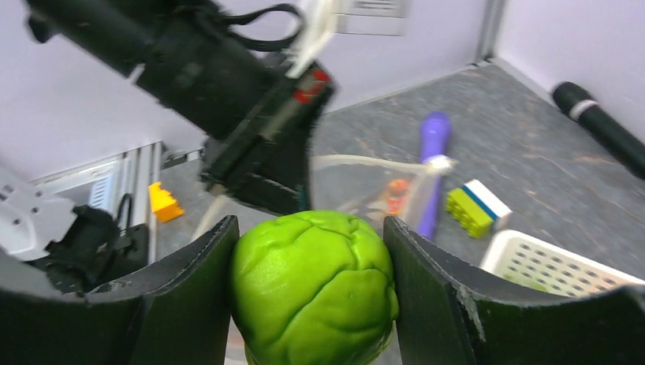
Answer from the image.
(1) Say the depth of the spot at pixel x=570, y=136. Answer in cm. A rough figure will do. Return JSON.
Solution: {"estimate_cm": 54}
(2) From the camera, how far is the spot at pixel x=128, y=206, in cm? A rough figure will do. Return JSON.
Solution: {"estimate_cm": 57}
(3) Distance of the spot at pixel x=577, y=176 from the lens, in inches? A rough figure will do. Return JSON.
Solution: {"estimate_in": 19}
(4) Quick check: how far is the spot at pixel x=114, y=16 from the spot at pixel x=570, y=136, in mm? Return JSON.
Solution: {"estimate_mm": 621}
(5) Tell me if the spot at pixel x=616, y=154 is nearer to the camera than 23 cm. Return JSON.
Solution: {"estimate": false}
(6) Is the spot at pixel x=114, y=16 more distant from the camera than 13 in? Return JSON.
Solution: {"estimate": false}
